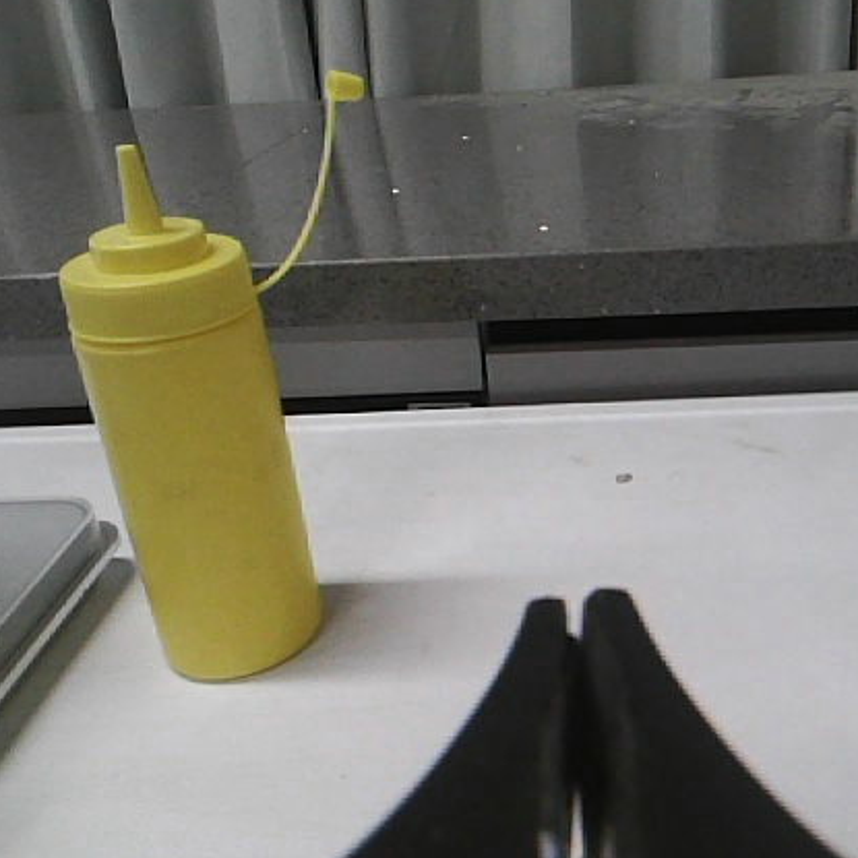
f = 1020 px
[INFO] finger-to-bottle at <172, 350> gap: 263 mm.
